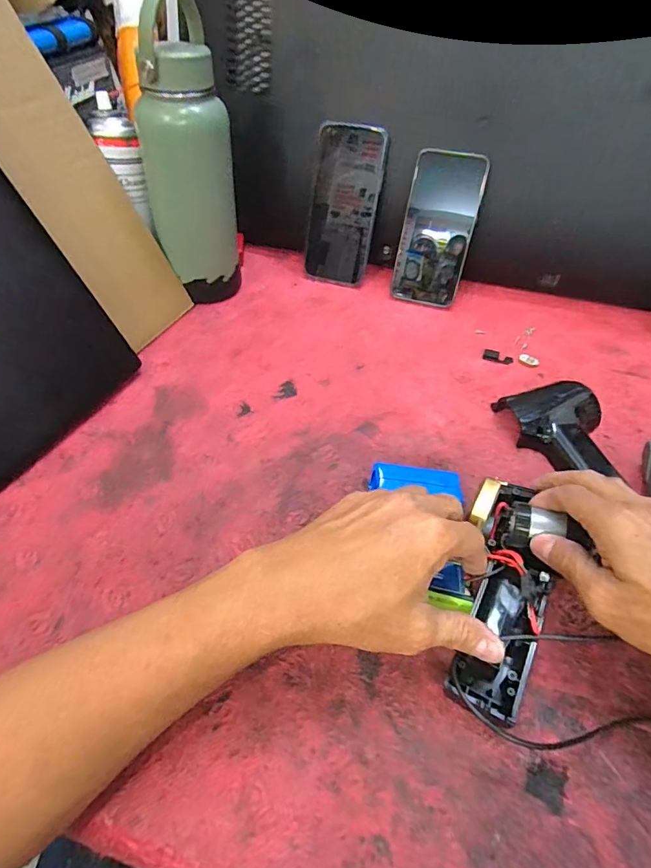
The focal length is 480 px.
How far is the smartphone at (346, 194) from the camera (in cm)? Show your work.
Edges: (355, 123), (332, 283)
True size across the line of sight ≈ 19.1 cm
Size in pixels = √((355 - 332)² + (283 - 123)²) = 162 px
Depth = focal length · true size / size in pixels = 480 · 19.1 / 162 = 56.6 cm
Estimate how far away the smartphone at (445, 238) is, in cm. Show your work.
Edges: (456, 152), (421, 303)
True size across the line of sight ≈ 17.7 cm
Size in pixels = √((456 - 421)² + (303 - 152)²) = 155 px
Depth = focal length · true size / size in pixels = 480 · 17.7 / 155 = 54.8 cm
